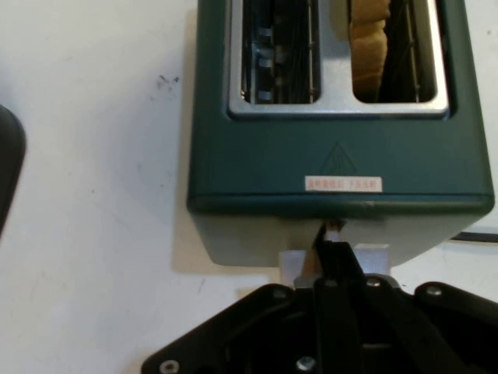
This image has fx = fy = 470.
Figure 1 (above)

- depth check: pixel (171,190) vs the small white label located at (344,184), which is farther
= pixel (171,190)
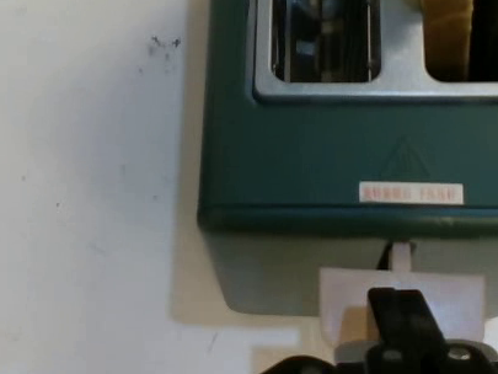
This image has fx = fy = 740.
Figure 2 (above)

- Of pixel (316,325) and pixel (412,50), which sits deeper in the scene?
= pixel (316,325)
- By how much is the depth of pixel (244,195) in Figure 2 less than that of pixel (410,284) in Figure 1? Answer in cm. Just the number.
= 10.8
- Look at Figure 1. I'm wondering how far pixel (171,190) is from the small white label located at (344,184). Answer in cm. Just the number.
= 19.7
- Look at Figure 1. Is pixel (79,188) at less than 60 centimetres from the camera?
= yes
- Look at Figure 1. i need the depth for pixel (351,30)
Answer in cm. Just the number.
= 20.3
